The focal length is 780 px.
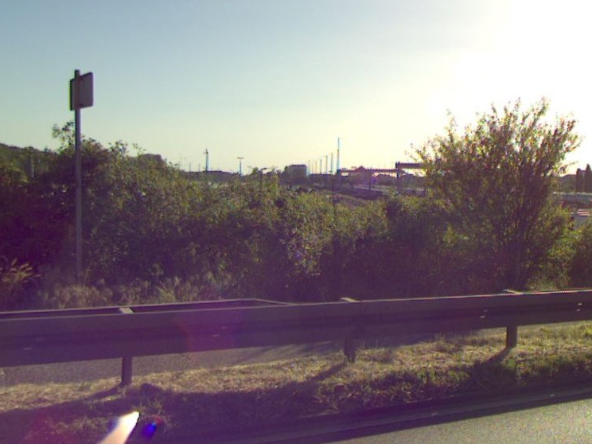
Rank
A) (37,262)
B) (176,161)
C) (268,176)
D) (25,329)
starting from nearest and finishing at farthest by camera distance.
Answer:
1. (25,329)
2. (37,262)
3. (176,161)
4. (268,176)

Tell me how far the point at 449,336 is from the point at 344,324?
184 cm

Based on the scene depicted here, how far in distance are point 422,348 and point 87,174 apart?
469 cm

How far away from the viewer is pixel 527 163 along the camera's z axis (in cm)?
1282

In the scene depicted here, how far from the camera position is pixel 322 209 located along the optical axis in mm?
12108

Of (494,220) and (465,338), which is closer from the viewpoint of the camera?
(465,338)

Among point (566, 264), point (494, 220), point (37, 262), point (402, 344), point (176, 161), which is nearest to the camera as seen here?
point (402, 344)

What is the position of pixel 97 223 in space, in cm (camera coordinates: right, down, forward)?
(-245, 2, 988)

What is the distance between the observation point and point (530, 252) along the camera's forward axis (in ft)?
42.7

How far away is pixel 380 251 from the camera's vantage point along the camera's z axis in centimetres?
1193

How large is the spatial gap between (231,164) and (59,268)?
2.76 m

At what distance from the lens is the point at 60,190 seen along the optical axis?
9.76 metres

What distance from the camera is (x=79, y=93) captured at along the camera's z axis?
8.41 metres

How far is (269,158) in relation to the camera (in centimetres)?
1188

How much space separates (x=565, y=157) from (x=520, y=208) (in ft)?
6.39

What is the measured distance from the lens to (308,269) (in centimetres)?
1022

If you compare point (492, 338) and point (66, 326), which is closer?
point (66, 326)

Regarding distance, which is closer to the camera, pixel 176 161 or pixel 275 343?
pixel 275 343

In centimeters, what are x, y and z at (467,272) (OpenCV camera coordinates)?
(286, 81, 1290)

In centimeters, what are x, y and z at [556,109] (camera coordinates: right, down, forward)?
(454, -188, 1341)

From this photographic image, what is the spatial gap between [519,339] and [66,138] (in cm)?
573

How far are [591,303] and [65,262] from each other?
5.64m

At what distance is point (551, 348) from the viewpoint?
7358 millimetres
